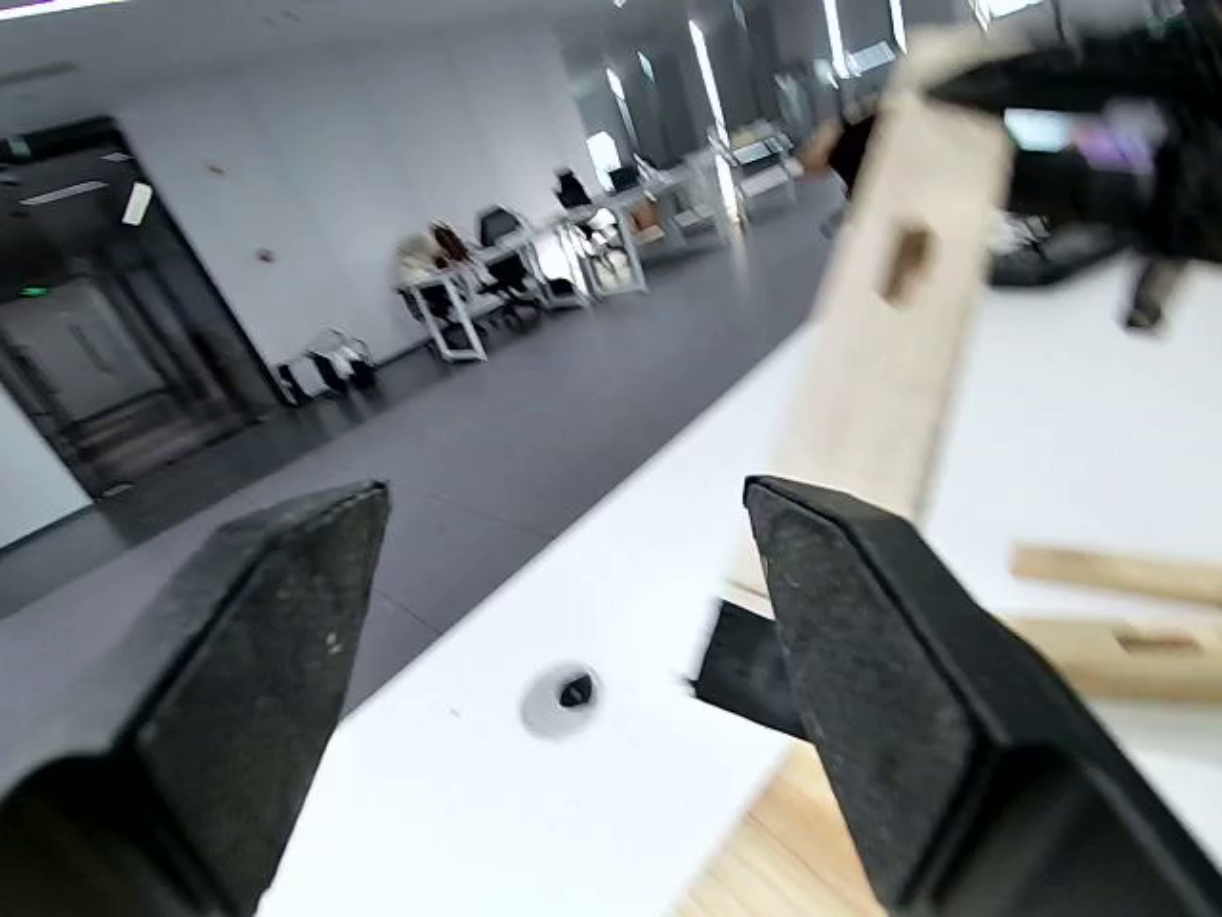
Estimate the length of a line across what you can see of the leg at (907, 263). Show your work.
Physical size ≈ 4.0 cm
Edges: (836, 243), (985, 286)
Apparent size = sqrt((985 - 836)^2 + (286 - 243)^2) = 155 px
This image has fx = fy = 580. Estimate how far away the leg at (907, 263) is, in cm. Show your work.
Distance from the camera = focal length * physical size / apparent size = 580 * 4.0 / 155 = 15.0 cm
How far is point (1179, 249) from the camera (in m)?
0.18
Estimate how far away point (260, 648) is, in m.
0.06
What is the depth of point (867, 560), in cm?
6.4
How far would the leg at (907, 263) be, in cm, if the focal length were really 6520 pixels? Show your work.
Distance from the camera = focal length * physical size / apparent size = 6520 * 4.0 / 155 = 168.3 cm
